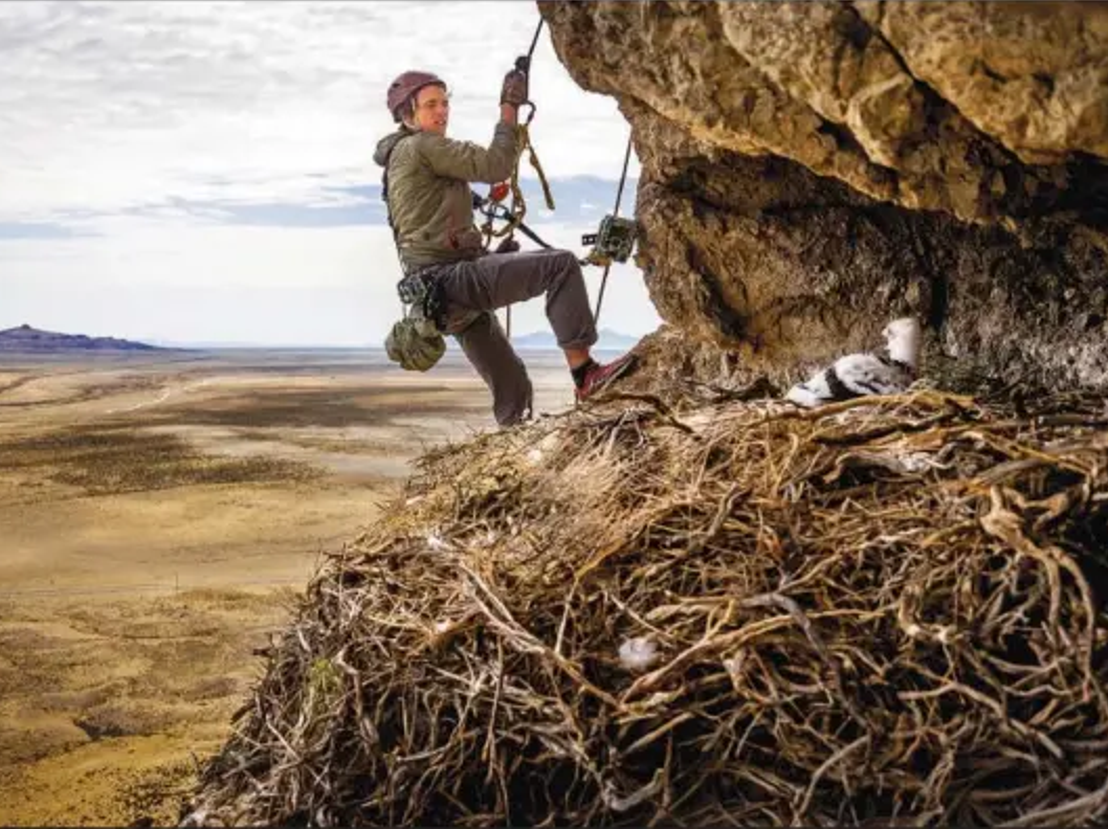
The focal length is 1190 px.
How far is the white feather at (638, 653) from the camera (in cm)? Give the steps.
Edge pixels: (617, 653), (659, 653)
True span ≈ 13.6 cm
Span in pixels = 659 - 617 = 42 px
Distance from the camera = focal length × true span / span in pixels = 1190 × 13.6 / 42 = 385.3 cm
